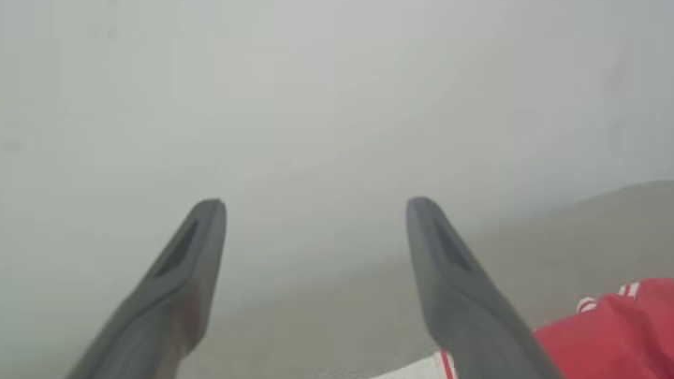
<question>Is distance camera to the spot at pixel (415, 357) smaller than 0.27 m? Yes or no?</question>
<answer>No.</answer>
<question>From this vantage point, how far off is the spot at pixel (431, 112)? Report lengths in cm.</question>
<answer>59.3 cm.</answer>
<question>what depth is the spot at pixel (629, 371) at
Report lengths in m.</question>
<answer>0.261 m.</answer>
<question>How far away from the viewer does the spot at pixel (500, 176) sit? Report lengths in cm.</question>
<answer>67.2 cm.</answer>
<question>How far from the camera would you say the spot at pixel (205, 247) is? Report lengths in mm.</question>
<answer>88 mm.</answer>
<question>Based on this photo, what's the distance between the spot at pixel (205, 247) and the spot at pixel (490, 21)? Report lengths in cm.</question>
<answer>58.0 cm.</answer>
